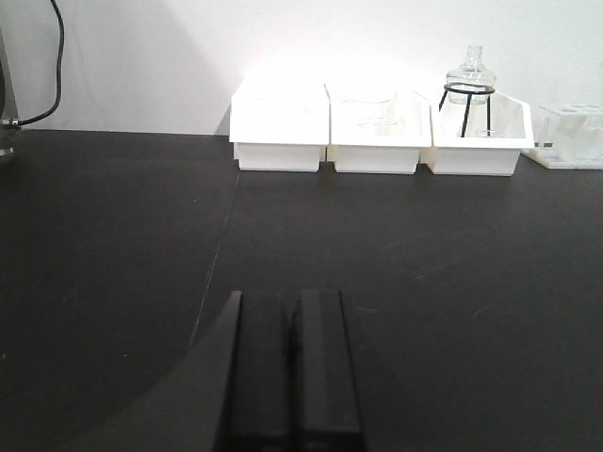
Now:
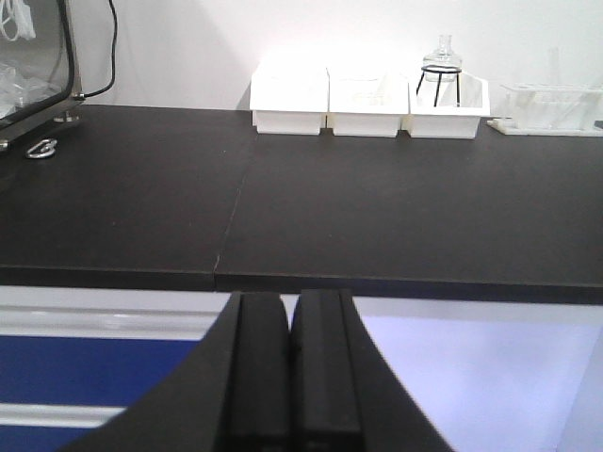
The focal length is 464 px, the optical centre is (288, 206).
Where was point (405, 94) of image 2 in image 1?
[426, 121]
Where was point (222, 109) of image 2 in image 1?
[198, 134]
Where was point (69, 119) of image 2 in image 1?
[1, 152]
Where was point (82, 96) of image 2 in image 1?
[15, 124]
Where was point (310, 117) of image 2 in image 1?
[306, 150]
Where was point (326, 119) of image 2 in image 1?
[326, 150]
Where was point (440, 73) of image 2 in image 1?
[468, 94]
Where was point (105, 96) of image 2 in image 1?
[52, 119]
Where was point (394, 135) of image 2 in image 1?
[412, 171]
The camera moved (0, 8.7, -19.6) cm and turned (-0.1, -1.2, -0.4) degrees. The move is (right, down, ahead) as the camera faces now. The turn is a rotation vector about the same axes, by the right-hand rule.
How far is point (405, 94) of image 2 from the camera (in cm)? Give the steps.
Same point in image 1: (426, 121)
Lens distortion: small
Corrected for the turn = (426, 121) rotated by (0.1, 1.2, 0.4) degrees = (437, 121)
Parallax in x = 437 − 405 = 32 px
Pixels from centre = 437 − 288 = 149 px
Depth = (focal length × move right − pixels from centre × move ahead) ÷ parallax = (464 × 0 − 149 × (-19.6)) ÷ 32 = (0 − (-2920.4)) ÷ 32 = 2920.4 ÷ 32 = 91.3 cm
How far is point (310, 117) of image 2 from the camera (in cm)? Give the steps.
Same point in image 1: (306, 150)
Lens distortion: small
Corrected for the turn = (306, 150) rotated by (0.1, 1.2, 0.4) degrees = (316, 149)
Parallax in y = 149 − 117 = 32 px
Pixels from centre = 149 − 206 = -57 px
Depth = (focal length × move down − pixels from centre × move ahead) ÷ parallax = (464 × 8.7 − (-57) × (-19.6)) ÷ 32 = (4036.8 − 1117.2) ÷ 32 = 2919.6 ÷ 32 = 91.2 cm
